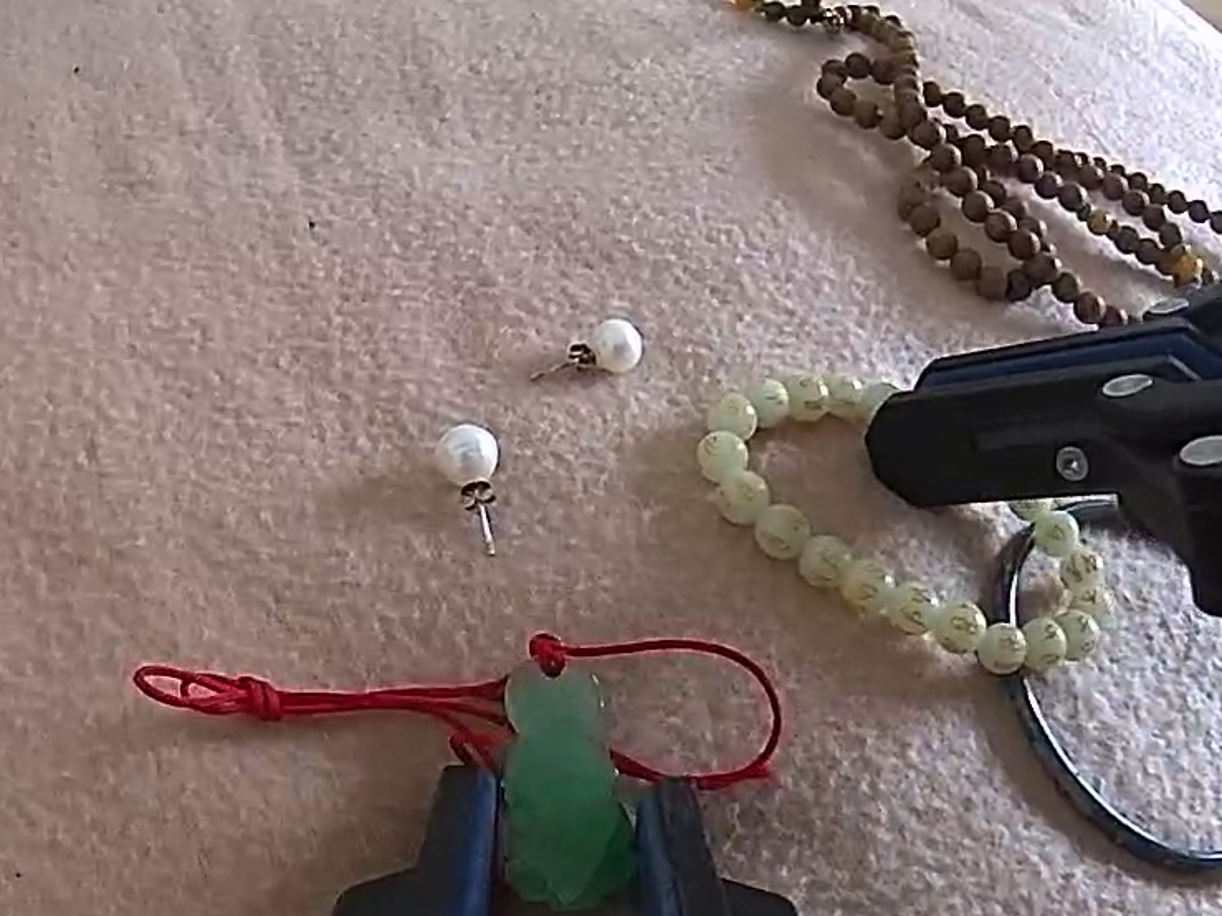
The real width of the green jade pendant is roughly 0.6 inches.
Seen from the camera, the pink blanket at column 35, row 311 lies at a depth of 6.0 inches.
